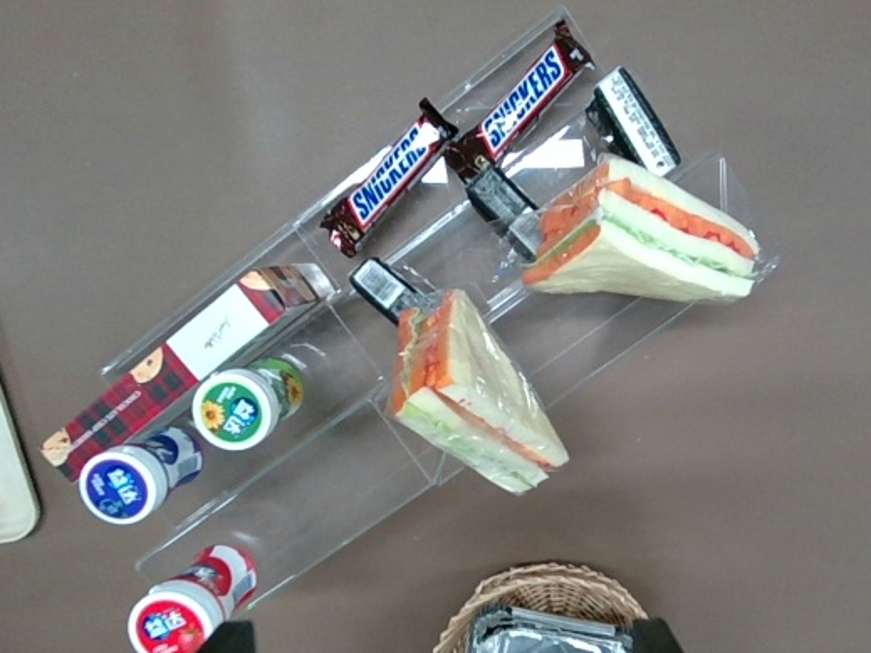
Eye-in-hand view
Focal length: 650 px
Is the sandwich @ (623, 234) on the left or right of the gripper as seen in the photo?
Right.
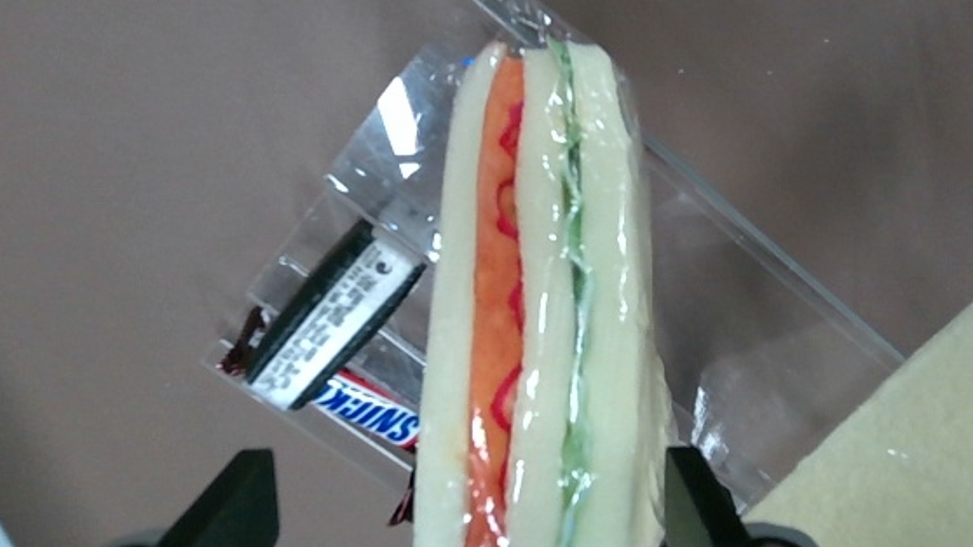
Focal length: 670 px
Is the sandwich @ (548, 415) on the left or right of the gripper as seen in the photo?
Right.
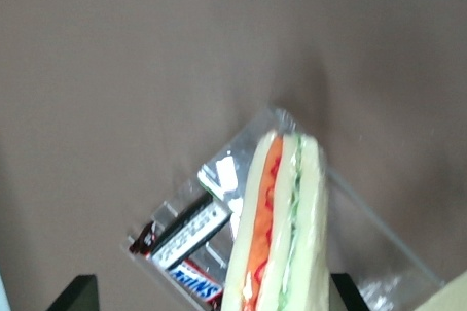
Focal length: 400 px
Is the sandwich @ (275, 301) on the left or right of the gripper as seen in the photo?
Right.
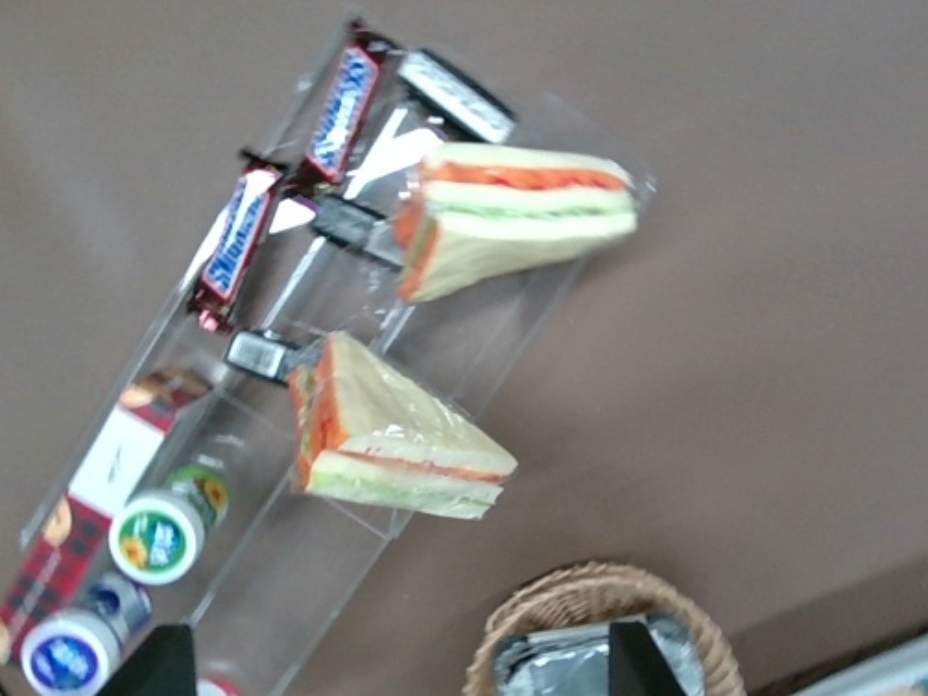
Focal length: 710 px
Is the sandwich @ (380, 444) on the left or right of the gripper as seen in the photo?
Left.
